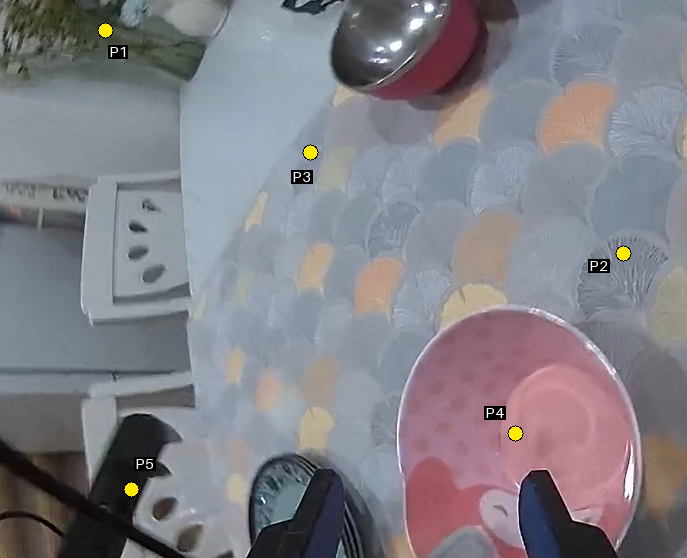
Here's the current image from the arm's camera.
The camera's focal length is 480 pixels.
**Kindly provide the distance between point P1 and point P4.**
Close to 108.0 centimetres.

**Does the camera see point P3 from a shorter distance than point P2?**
no

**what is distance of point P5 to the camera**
15.1 centimetres or so.

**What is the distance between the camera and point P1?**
About 85.5 centimetres from the camera.

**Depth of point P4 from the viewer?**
25.3 centimetres or so.

